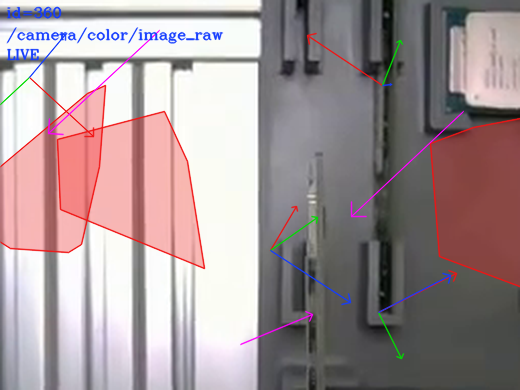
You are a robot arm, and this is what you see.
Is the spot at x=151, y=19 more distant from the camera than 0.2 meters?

Yes.

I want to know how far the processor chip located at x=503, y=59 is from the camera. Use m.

The camera sees the processor chip located at x=503, y=59 at a depth of 0.353 meters.

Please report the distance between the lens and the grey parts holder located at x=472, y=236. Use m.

The grey parts holder located at x=472, y=236 appears at a camera distance of 0.359 meters.

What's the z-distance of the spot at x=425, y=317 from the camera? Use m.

The distance from the camera to the spot at x=425, y=317 is 0.355 meters.

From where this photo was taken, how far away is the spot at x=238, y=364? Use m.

The camera sees the spot at x=238, y=364 at a depth of 0.359 meters.

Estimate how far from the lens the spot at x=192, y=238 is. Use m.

Looking through the camera, the spot at x=192, y=238 is about 0.364 meters away.

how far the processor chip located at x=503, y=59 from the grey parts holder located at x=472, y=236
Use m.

The actual distance between the processor chip located at x=503, y=59 and the grey parts holder located at x=472, y=236 is close to 0.078 meters.

